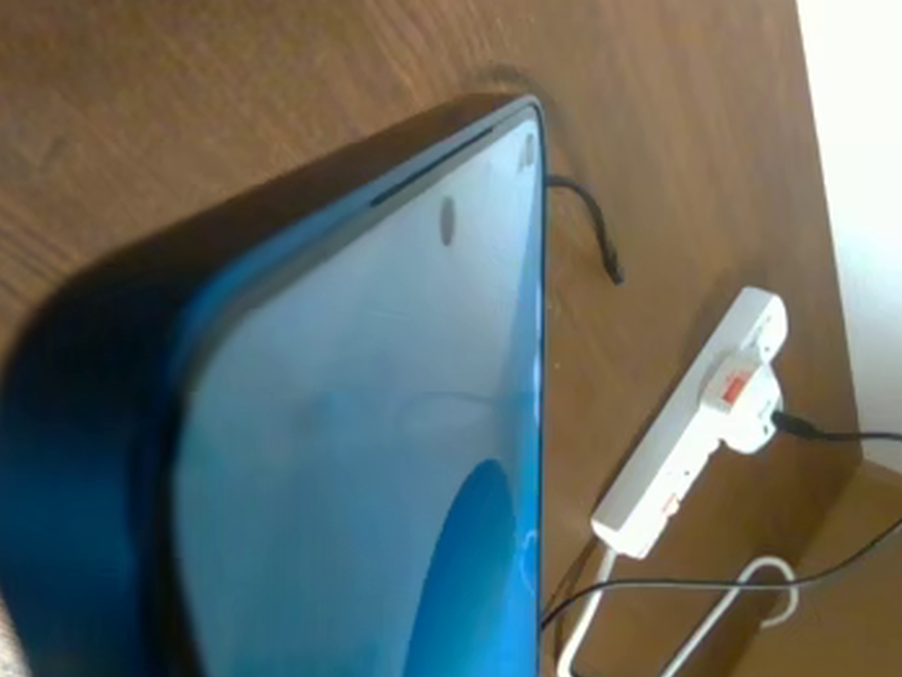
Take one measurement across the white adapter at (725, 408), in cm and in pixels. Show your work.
True size ≈ 20.4 cm
Endpoints: (628, 554), (786, 317)
Size in pixels = sqrt((786 - 628)^2 + (554 - 317)^2) = 285 px
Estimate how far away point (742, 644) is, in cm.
91.7
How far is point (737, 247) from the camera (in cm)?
56.3
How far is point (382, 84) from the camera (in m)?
0.317
